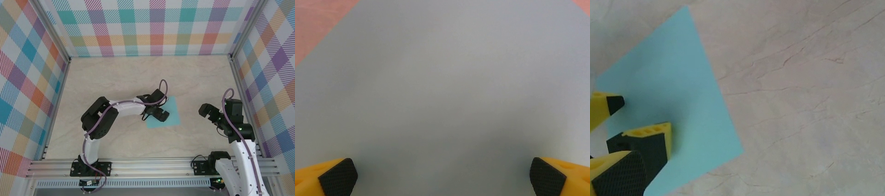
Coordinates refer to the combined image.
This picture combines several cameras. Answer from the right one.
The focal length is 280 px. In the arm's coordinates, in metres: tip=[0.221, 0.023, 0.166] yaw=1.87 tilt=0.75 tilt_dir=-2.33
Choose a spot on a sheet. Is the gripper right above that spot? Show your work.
Sheet: at (672, 86)
Spot straight below the gripper: (860, 130)
Offset right in the image ≈ -0.215 m
Offset up in the image ≈ 0.046 m
Image right, in the arm's axes = (cos(yaw), sin(yaw)) = (cos(1.87), sin(1.87)) = (-0.295, 0.956)
Image up, in the arm's axes = (-sin(yaw), cos(yaw)) = (-0.956, -0.295)
Move = offset right × image right + offset up × image up = -0.215 × (-0.295, 0.956) + 0.046 × (-0.956, -0.295) = (0.019, -0.219) m
New position = tip + move = (0.221, 0.023) + (0.019, -0.219) = (0.240, -0.196) m
Length of the move = √(0.019² + (-0.219)²) = 0.220 m
Lined up (within 0.02 m)? 0.220 ≥ 0.02, so no
